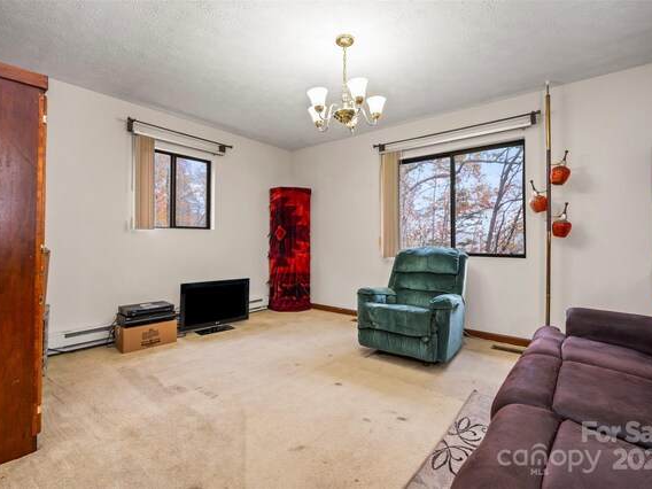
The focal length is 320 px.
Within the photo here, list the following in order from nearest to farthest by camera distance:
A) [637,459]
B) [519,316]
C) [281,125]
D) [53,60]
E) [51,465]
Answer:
[637,459] → [51,465] → [53,60] → [519,316] → [281,125]

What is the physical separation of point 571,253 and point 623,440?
2.53 meters

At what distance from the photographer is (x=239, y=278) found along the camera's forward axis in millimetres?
4643

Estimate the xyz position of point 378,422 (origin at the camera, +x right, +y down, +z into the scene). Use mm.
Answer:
(308, 1042, 1873)

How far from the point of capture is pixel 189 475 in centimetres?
146

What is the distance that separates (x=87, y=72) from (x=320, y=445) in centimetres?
359

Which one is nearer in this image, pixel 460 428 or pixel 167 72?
pixel 460 428

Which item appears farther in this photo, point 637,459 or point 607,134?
point 607,134

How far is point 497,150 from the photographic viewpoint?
3.51 metres

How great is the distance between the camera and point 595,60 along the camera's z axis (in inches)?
104

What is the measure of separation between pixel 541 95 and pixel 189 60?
3330 mm

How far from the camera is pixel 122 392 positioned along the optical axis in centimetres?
227

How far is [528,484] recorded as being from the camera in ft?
2.53

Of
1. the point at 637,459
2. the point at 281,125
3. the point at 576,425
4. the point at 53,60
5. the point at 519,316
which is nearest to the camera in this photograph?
the point at 637,459

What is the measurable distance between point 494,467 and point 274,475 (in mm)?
1021

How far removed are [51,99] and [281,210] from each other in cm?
277

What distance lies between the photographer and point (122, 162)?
3.53 metres

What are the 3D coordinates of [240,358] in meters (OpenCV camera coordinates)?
(-0.77, 1.03, 2.93)

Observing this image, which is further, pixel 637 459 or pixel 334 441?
pixel 334 441

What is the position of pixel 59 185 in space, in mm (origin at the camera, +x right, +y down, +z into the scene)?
(-2537, -562, 3130)

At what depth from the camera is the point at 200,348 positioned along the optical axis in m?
3.22

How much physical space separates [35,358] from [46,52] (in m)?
2.47

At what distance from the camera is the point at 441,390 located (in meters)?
2.28
